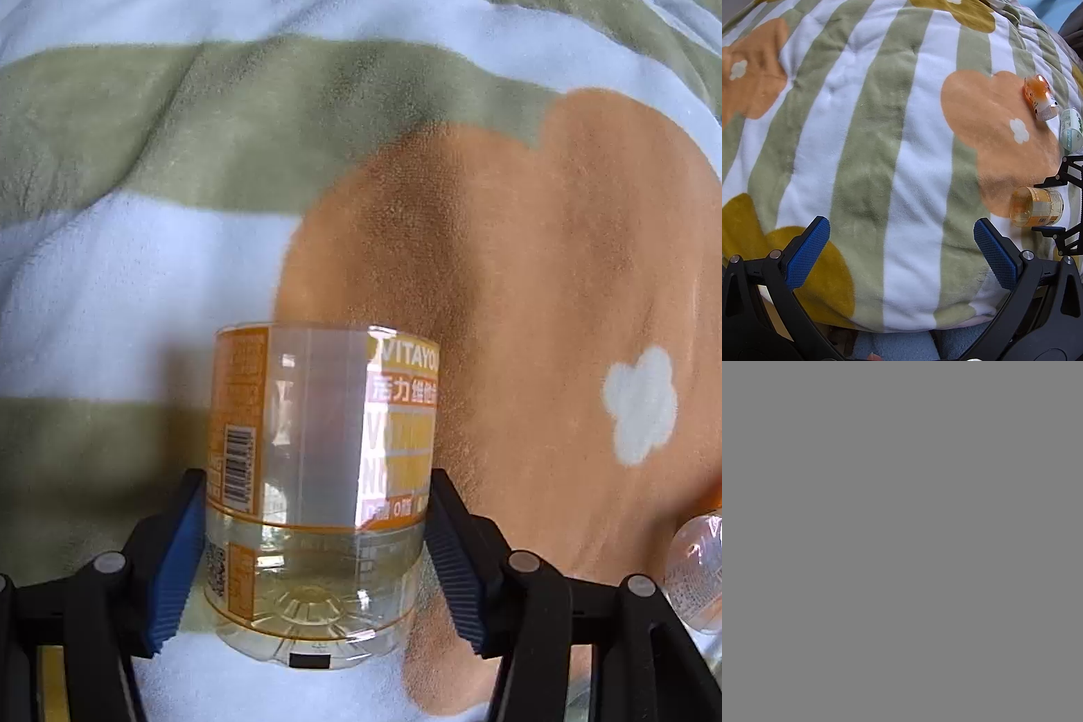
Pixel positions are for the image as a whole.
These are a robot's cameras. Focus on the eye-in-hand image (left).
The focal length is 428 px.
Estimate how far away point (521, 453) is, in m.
0.124
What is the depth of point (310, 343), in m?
0.084
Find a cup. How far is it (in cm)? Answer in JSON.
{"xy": [320, 495], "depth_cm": 8.2}
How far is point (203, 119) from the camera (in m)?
0.119
